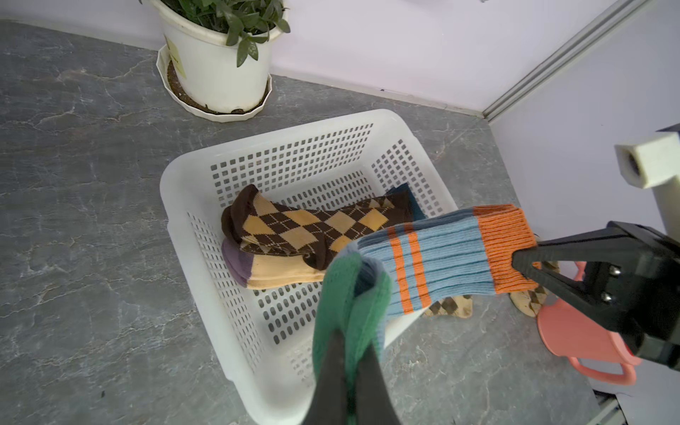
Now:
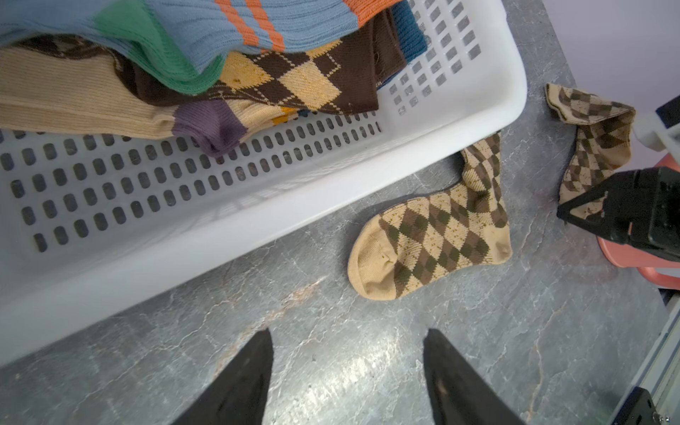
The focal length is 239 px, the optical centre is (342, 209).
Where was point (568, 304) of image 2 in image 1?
[512, 366]
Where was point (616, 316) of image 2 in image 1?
[551, 389]
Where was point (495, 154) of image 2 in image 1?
hidden
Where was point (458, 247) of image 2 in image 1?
[440, 302]
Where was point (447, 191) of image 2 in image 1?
hidden
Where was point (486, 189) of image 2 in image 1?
hidden
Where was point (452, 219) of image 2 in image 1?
hidden
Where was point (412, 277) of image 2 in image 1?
hidden
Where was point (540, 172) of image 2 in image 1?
hidden
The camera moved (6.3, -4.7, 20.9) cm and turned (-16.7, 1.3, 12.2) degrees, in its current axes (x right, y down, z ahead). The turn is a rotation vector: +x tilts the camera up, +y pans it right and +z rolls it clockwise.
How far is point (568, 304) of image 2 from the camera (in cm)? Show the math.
In image 1: (512, 366)
Lens distortion: small, but non-square pixels can throw off triangulation
Depth by eye ≈ 29.8 cm
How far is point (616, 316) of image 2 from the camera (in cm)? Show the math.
In image 1: (551, 389)
Lens distortion: small, but non-square pixels can throw off triangulation
Depth by eye ≈ 32.9 cm
